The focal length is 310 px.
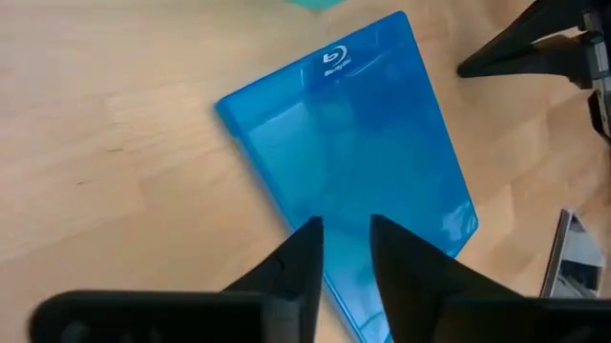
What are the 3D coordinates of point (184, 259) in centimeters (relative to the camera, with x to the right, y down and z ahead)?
(-5.6, 3.8, 13.9)

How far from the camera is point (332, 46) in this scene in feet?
0.60

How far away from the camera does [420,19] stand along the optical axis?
230 millimetres

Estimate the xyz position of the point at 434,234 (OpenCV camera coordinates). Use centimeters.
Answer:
(9.7, 4.6, 23.5)

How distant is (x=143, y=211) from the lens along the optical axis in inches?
5.09

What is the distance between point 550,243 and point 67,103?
47.3 centimetres

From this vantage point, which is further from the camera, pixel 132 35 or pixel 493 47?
pixel 493 47

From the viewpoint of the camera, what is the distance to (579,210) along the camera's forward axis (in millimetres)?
417

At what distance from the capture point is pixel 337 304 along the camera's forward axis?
0.19 meters

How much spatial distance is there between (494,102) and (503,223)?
0.392 feet

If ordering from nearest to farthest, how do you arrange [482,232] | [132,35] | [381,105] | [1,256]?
[1,256] < [132,35] < [381,105] < [482,232]

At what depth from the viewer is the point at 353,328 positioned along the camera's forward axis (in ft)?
0.64

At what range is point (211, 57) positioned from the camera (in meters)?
0.14

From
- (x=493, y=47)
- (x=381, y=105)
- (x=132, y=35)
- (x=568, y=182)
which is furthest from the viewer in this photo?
(x=568, y=182)

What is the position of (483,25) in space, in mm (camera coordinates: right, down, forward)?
(161, -137, 280)

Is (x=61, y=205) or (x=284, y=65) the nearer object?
(x=61, y=205)

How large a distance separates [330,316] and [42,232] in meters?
0.15

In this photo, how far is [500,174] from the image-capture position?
0.30 m

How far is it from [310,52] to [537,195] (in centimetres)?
32.3

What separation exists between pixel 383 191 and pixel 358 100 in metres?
0.06

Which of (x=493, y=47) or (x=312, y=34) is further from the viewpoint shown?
(x=493, y=47)

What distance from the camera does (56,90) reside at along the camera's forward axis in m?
0.11

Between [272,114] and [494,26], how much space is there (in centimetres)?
26.1
